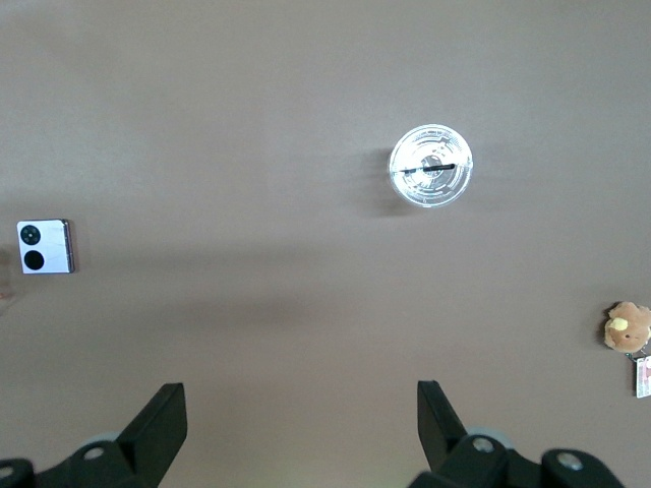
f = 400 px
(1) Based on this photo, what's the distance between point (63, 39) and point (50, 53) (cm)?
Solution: About 3.0 cm.
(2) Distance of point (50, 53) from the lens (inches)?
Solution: The depth is 23.2 in.
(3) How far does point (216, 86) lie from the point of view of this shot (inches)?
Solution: Estimated at 23.2 in.
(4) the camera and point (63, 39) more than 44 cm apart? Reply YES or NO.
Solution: YES
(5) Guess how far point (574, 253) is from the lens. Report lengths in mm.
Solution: It's roughly 608 mm from the lens.
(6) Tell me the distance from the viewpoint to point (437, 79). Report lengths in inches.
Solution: Approximately 22.8 in.
